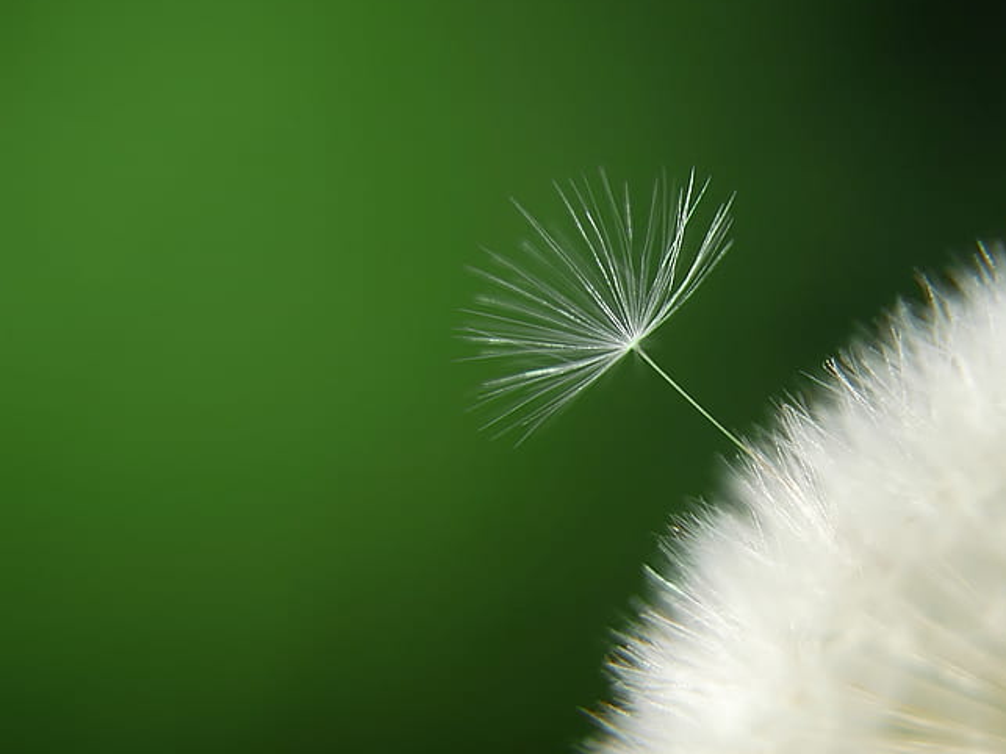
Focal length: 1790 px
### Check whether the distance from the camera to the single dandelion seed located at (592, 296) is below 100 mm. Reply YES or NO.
YES

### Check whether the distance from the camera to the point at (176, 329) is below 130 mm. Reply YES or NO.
YES

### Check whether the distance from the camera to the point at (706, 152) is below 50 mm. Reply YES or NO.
NO

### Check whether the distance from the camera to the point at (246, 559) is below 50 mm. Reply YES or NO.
NO

